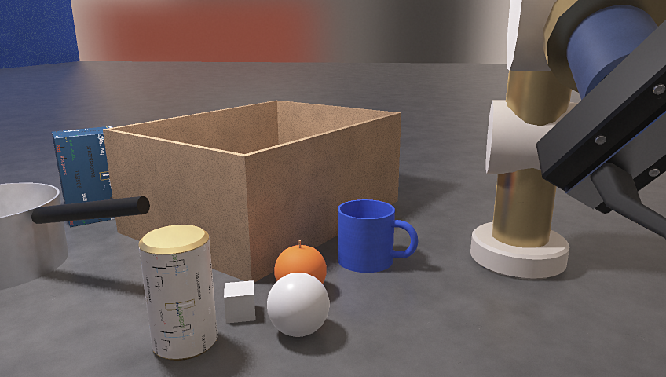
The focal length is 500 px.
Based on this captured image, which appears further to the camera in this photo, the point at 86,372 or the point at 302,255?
the point at 302,255

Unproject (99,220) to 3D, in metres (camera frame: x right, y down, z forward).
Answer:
(-0.401, 0.055, 0.851)

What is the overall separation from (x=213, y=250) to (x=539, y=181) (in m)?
0.438

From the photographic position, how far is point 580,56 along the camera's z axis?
0.295m

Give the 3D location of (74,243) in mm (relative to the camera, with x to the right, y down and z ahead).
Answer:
(-401, 85, 769)

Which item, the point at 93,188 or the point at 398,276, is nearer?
the point at 398,276

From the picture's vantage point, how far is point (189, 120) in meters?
0.878

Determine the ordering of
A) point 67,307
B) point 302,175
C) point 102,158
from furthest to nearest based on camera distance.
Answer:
1. point 102,158
2. point 302,175
3. point 67,307

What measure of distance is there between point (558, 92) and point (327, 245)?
14.97 inches

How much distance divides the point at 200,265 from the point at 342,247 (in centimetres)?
24.9

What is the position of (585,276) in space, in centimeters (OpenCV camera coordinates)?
(33.7, 11.7, 66.2)

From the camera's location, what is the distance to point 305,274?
1.734 feet

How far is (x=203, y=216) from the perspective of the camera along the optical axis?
66.7cm

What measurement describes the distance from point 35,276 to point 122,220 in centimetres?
16.0

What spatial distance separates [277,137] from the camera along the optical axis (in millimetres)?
1080

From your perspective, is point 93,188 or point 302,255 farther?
point 93,188

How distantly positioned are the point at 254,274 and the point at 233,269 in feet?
0.108

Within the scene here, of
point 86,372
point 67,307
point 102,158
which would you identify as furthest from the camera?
point 102,158

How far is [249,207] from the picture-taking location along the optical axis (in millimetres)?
615

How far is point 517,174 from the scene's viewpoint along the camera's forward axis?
64.2 centimetres

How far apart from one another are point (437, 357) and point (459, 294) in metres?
0.136

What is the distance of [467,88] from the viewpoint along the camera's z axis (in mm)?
2803

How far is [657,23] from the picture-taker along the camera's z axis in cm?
30.9
